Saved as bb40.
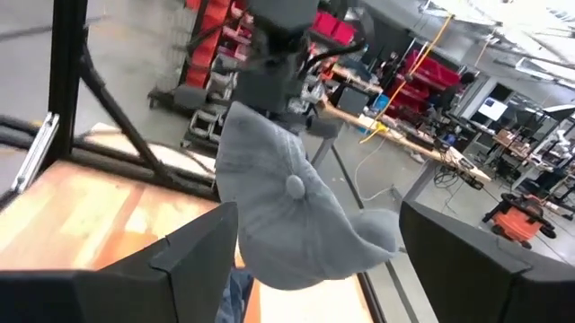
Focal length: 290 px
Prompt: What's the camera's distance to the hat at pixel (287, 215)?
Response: About 0.21 m.

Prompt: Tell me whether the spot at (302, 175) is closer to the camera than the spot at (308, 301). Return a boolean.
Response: True

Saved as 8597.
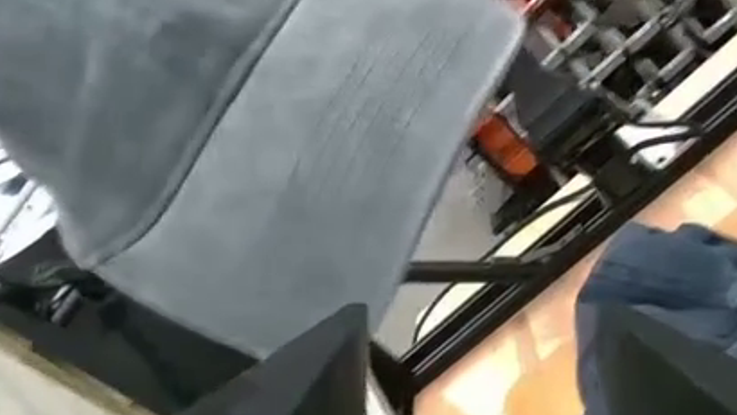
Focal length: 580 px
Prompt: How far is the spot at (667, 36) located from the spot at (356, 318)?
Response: About 2.29 m.

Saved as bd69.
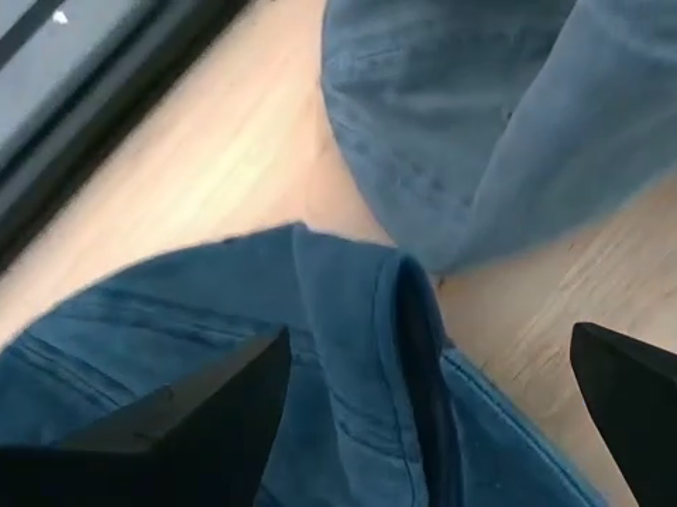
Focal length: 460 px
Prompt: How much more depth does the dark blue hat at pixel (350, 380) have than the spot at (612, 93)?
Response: About 0.04 m.

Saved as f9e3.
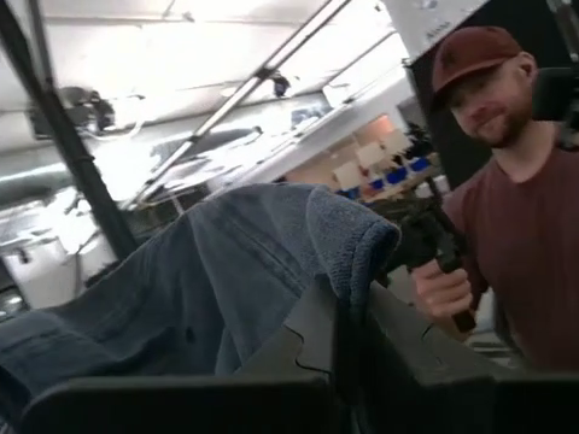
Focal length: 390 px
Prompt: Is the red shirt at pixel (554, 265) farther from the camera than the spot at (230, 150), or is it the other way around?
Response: The spot at (230, 150).

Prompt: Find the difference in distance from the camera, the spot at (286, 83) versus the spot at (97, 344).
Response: About 5.33 m.

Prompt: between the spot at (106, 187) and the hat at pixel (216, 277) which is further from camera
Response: The spot at (106, 187).

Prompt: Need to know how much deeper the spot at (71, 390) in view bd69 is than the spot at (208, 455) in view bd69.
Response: About 0.09 m.

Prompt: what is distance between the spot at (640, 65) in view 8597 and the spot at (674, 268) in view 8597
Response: About 1.98 m.

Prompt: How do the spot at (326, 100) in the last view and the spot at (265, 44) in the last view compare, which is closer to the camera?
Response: The spot at (265, 44) in the last view.

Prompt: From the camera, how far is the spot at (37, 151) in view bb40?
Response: About 0.54 m.

